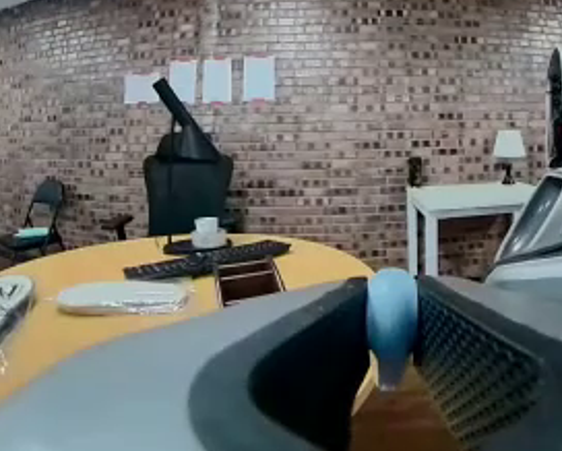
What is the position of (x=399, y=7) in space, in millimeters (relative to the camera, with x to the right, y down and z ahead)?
(729, -1455, 1641)

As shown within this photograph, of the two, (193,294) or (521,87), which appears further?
(521,87)

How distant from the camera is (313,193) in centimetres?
210.3

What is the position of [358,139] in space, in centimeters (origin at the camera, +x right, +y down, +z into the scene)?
(48.7, -54.8, 193.9)

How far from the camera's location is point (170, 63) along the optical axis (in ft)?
6.899

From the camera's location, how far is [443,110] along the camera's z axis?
175.7cm

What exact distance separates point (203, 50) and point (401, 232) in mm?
1874

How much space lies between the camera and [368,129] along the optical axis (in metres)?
1.906

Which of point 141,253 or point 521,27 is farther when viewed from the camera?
point 521,27

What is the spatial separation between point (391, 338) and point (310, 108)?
2.022 meters

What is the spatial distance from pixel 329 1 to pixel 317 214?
1474 mm

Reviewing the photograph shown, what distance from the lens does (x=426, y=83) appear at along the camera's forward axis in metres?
1.736

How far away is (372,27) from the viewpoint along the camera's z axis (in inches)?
67.87

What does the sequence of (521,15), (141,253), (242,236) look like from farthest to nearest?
(521,15) → (242,236) → (141,253)

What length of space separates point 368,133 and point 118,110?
1863 millimetres

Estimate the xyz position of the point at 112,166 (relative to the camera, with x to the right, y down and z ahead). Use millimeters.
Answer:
(-1302, -382, 2412)

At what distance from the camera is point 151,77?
2.162 meters

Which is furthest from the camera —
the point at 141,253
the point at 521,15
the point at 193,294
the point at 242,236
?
the point at 521,15

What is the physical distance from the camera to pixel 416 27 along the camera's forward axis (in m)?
1.651

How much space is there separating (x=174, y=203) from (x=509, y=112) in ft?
7.360

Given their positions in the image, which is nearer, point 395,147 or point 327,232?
point 395,147

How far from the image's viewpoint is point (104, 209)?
2.526 metres

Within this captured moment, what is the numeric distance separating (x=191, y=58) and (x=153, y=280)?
1816 mm
